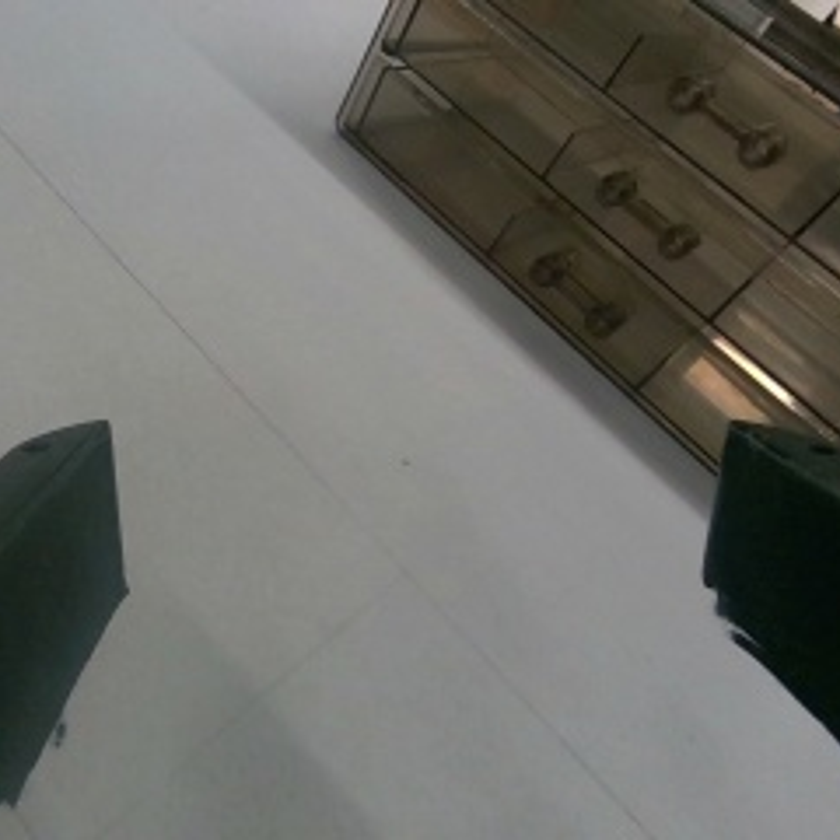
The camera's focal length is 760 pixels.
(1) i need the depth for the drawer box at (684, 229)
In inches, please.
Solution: ~9.1 inches
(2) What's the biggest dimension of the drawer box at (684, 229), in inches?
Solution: ~2.7 inches
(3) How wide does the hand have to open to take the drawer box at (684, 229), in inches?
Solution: ~1.1 inches
